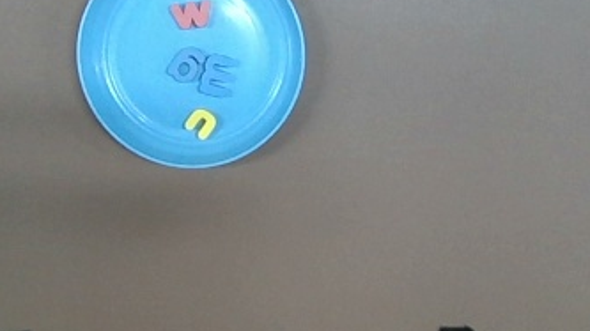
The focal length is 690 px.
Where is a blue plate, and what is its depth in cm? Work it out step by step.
Position in the image: (192, 34)
Opposite edges: (77, 54), (303, 54)
Apparent size = 303 - 77 = 226 px
Physical size ≈ 19.7 cm
Depth = focal length × physical size / apparent size = 690 × 19.7 / 226 = 60.1 cm
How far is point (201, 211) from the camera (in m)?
0.64
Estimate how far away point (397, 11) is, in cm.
61.6
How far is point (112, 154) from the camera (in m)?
0.63
